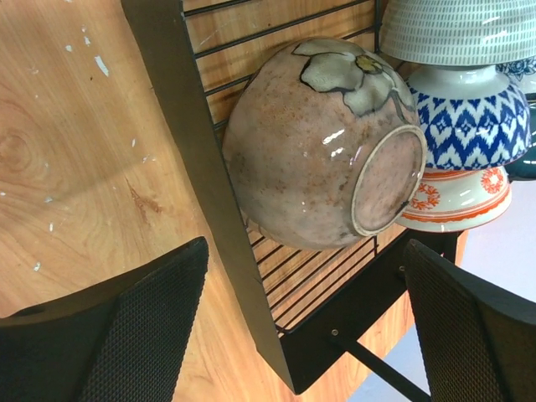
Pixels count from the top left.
gripper pushed 1.3 inches where it points... still short of the rack @ <313, 296>?
A. Yes
B. No
A.
